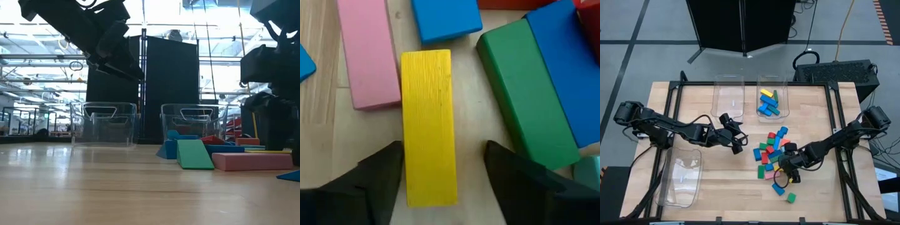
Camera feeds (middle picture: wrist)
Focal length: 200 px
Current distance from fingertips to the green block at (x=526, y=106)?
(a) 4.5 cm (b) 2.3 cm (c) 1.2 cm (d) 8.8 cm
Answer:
a
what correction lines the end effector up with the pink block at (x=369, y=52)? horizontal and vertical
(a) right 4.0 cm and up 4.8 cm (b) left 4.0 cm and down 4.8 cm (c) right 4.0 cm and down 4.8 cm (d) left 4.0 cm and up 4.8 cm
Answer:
d
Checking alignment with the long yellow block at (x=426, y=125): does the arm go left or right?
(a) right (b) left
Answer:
b
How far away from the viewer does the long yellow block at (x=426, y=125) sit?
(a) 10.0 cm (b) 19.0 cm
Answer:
a
